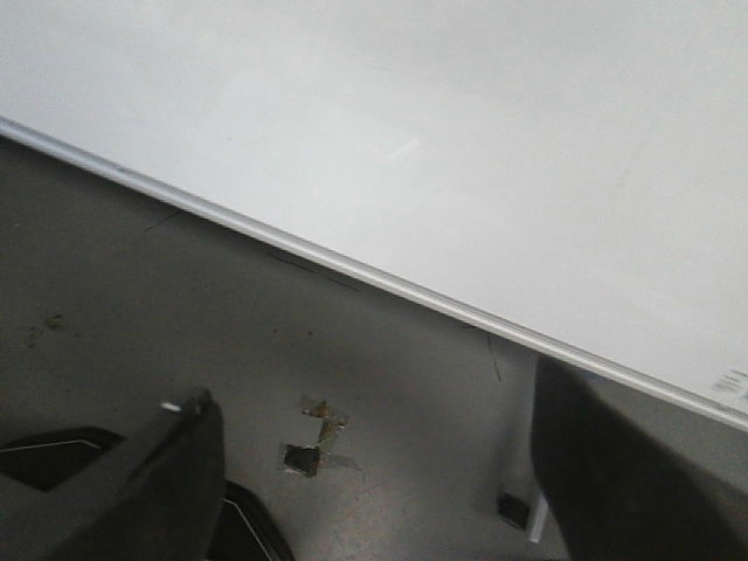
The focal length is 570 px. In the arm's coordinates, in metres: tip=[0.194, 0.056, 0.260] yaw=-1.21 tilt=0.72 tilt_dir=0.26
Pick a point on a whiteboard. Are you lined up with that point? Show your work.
Whiteboard: at (526, 168)
Spot straight below the gripper: (335, 475)
Gap right in the picture ≈ 0.115 m
Gap up in the picture ≈ 0.179 m
Picture right, in the arm's axes = (cos(yaw), sin(yaw)) = (cos(-1.21), sin(-1.21)) = (0.353, -0.936)
Picture up, in the arm's axes = (-sin(yaw), cos(yaw)) = (0.936, 0.353)
Move = gap right * picture right + gap up * picture up = 0.115 * (0.353, -0.936) + 0.179 * (0.936, 0.353) = (0.208, -0.044) m
Target = tip + move = (0.194, 0.056) + (0.208, -0.044) = (0.402, 0.012) m
Length of the move = sqrt(0.208^2 + (-0.044)^2) = 0.213 m
Lined up (within 0.02 m)? 0.213 >= 0.02, so no
